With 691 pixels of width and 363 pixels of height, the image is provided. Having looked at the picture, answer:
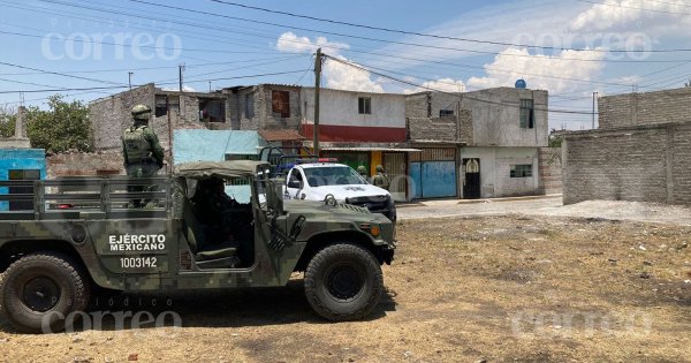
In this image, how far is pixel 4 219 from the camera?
19.1ft

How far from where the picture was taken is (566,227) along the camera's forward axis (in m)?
14.6

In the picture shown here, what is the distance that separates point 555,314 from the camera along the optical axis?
20.7 feet

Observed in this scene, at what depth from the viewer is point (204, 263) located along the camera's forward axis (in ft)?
19.3

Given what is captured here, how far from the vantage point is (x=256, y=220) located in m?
5.88

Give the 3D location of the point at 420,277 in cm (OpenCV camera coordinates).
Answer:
(115, 145, 846)

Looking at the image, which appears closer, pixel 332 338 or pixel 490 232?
pixel 332 338

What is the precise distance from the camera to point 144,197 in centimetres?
579

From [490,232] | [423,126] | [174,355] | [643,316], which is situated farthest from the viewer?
[423,126]

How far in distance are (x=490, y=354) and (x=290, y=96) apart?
22279 mm

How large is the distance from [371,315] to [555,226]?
10221 millimetres

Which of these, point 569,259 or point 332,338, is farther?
point 569,259

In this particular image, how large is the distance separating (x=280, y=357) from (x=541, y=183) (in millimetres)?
33163

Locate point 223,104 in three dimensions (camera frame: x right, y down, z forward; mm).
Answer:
(-6354, -4035, 29125)

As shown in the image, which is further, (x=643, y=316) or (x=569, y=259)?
(x=569, y=259)

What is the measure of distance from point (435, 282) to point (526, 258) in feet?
8.83

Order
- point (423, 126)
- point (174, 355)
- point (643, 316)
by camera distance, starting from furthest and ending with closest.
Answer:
1. point (423, 126)
2. point (643, 316)
3. point (174, 355)

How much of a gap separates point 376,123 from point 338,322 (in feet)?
75.7

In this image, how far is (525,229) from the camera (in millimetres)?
14141

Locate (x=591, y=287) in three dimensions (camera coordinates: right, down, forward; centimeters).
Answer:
(338, 146, 766)

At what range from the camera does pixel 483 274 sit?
8.61 m

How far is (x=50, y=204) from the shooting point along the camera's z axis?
5.88 meters

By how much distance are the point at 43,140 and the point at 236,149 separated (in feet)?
45.3
